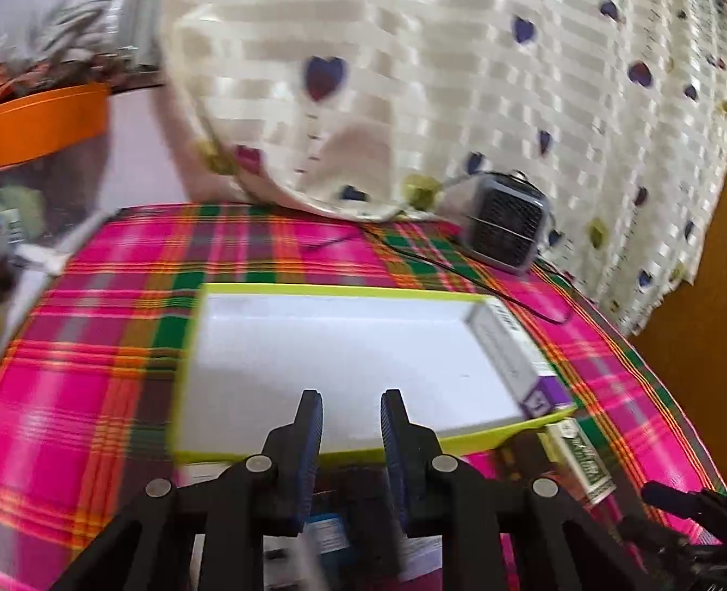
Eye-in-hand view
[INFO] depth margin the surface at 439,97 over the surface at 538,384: 22cm
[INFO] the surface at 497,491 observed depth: 7cm
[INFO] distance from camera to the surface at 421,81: 44cm
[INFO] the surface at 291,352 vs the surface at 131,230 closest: The surface at 291,352
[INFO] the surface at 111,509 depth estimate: 12cm
